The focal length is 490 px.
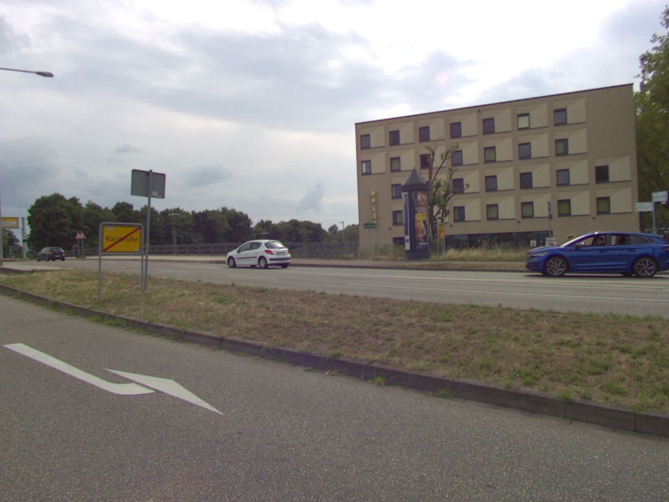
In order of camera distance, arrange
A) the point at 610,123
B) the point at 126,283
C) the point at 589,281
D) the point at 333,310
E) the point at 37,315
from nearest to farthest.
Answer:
1. the point at 333,310
2. the point at 37,315
3. the point at 126,283
4. the point at 589,281
5. the point at 610,123

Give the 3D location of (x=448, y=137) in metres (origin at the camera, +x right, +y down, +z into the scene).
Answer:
(11.42, -11.16, 49.45)

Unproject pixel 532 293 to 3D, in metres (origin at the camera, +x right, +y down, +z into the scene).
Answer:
(4.52, 0.95, 11.45)

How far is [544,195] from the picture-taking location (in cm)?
4652

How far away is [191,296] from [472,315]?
20.3 ft

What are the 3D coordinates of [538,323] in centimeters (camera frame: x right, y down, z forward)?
(264, 91, 648)

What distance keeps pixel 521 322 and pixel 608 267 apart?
41.9ft

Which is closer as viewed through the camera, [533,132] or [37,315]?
[37,315]

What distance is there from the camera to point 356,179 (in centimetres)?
5280

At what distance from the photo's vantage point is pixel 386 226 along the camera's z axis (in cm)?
5184

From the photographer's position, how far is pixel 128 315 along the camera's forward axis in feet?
29.6

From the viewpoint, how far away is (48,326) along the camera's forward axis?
29.0ft

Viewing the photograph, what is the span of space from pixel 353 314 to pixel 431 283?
7.91 meters

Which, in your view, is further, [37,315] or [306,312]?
[37,315]

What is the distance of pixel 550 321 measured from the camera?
650 centimetres

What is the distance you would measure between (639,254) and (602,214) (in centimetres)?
3120

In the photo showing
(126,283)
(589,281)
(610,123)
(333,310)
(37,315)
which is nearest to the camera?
(333,310)

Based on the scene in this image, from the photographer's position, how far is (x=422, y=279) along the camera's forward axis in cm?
1715

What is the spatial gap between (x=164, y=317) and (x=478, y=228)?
43671 millimetres

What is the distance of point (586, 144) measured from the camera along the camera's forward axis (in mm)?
45273

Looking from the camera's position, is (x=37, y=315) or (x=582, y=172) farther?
(x=582, y=172)

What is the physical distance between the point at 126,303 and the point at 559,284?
11800 mm

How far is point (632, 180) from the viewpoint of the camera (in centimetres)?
4408
